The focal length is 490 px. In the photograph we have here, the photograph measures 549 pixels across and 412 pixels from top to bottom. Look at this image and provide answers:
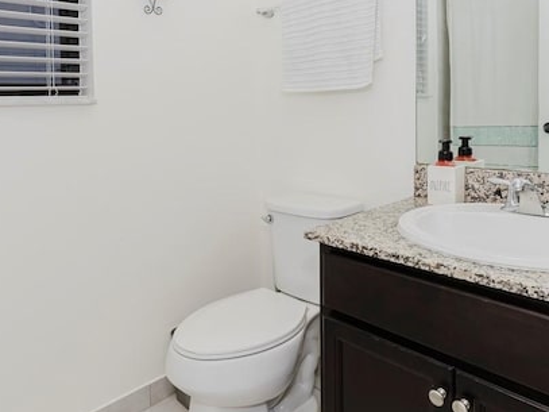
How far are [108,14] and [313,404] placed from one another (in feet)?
5.15

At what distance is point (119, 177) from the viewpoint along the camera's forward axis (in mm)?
1669

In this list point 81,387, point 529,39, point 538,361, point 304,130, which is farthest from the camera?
point 304,130

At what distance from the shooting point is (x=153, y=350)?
1.85 metres

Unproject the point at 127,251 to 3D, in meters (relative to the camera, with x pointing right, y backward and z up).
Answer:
(-0.53, -1.72, -0.16)

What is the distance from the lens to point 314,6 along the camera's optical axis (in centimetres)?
178

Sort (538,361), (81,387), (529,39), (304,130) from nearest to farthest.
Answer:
(538,361) → (529,39) → (81,387) → (304,130)

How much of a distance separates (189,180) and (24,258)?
66 centimetres

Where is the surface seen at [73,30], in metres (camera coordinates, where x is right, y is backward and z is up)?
(-0.67, -1.57, 0.58)

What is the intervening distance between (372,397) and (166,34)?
4.53 feet

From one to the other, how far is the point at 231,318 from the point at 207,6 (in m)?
1.19

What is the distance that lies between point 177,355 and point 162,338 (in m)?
0.48

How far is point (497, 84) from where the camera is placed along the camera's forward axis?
1436mm

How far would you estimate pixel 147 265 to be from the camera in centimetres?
179

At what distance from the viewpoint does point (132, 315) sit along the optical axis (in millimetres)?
1762

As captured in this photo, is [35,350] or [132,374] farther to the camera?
[132,374]

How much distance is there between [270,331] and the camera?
148cm

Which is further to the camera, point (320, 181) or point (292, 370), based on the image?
point (320, 181)

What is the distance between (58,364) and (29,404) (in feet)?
0.47

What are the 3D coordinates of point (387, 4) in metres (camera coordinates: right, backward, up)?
(0.37, -1.63, 0.67)

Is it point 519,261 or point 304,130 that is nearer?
point 519,261

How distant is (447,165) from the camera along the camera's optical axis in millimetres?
1429

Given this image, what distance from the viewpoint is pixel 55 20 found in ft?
4.82
